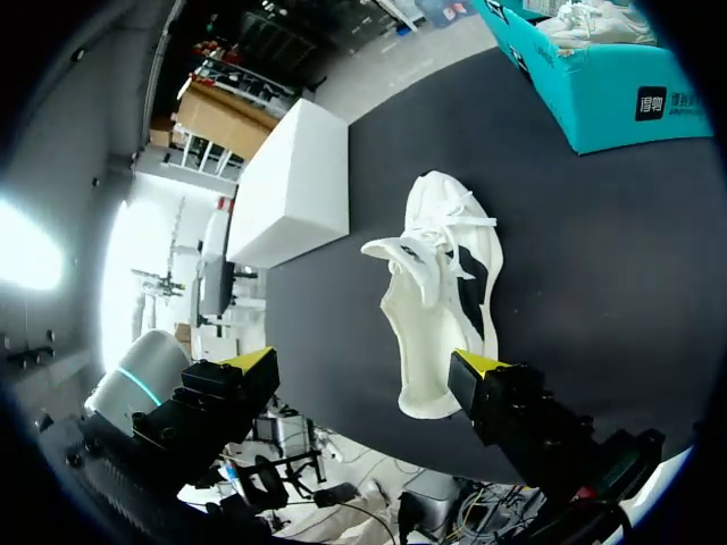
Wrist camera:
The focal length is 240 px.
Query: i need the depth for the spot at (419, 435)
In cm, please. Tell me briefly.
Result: 28.6 centimetres from the camera.
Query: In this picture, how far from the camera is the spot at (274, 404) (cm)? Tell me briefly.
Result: About 176.3 centimetres from the camera.
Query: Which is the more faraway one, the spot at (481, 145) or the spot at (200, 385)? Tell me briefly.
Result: Farther: the spot at (481, 145)
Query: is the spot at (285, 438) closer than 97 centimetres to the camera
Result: nope
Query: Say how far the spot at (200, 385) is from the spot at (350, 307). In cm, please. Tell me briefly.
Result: Roughly 36.7 centimetres in a straight line.
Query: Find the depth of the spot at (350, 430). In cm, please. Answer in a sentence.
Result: I'd say 38.3 centimetres.
